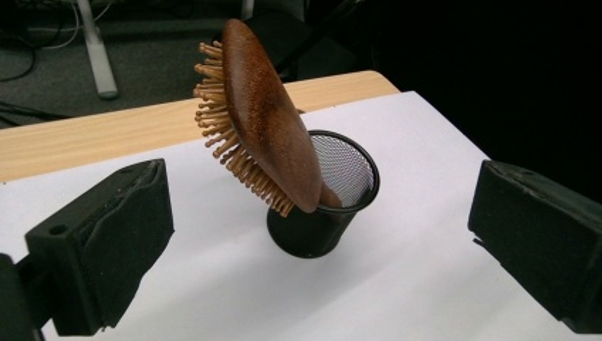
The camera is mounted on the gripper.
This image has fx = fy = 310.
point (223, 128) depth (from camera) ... 15.4 centimeters
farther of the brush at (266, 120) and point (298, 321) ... point (298, 321)
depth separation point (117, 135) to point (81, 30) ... 109.7 centimeters
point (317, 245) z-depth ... 29.6 centimeters
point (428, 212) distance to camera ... 39.4 centimeters
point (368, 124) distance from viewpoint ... 47.9 centimeters
